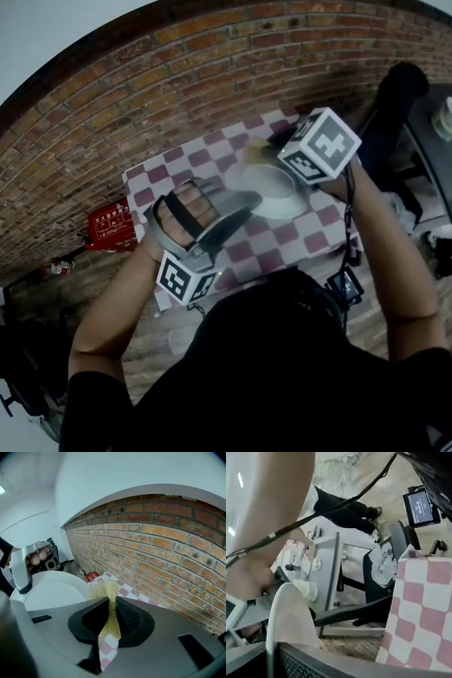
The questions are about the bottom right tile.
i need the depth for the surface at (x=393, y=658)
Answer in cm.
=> 56.5 centimeters
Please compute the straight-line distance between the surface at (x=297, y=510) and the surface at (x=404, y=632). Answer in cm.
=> 54.3 centimeters
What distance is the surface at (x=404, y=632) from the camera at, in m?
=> 0.559 meters
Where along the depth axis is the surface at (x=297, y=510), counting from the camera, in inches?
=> 9.0 inches
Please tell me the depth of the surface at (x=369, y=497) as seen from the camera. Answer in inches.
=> 87.9 inches
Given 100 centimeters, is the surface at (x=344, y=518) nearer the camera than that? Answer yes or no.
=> No
